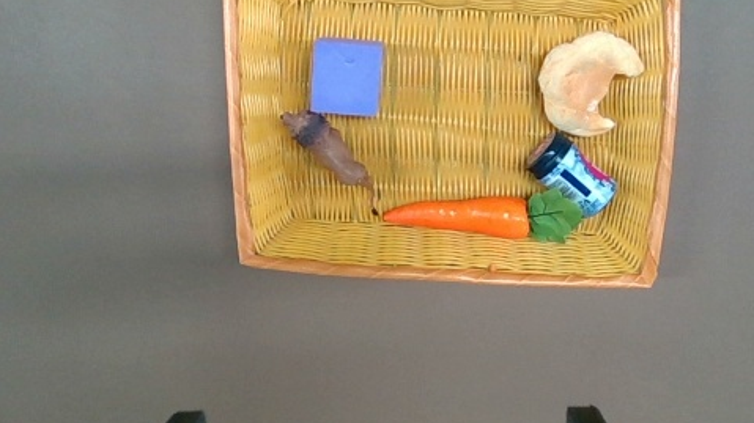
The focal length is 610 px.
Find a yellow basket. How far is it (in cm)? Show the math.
Location: (466, 27)
Edge pixels: (229, 108), (674, 130)
Size in pixels = √((674 − 229)² + (130 − 108)²) = 446 px
True size ≈ 39.2 cm
Depth = focal length × true size / size in pixels = 610 × 39.2 / 446 = 53.6 cm
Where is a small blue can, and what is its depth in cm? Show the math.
Location: (558, 162)
Edge pixels: (540, 147), (605, 206)
Size in pixels = √((605 − 540)² + (206 − 147)²) = 88 px
True size ≈ 8.2 cm
Depth = focal length × true size / size in pixels = 610 × 8.2 / 88 = 56.8 cm
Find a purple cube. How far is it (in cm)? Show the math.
Location: (348, 66)
Edge pixels: (343, 114), (349, 39)
Size in pixels = √((349 − 343)² + (114 − 39)²) = 75 px
True size ≈ 6.5 cm
Depth = focal length × true size / size in pixels = 610 × 6.5 / 75 = 52.9 cm
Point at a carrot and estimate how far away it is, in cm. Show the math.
Location: (491, 216)
Edge pixels: (384, 217), (528, 217)
Size in pixels = 528 − 384 = 144 px
True size ≈ 14.0 cm
Depth = focal length × true size / size in pixels = 610 × 14.0 / 144 = 59.3 cm
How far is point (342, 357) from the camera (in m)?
0.652
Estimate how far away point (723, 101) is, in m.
0.596
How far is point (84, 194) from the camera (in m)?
0.621
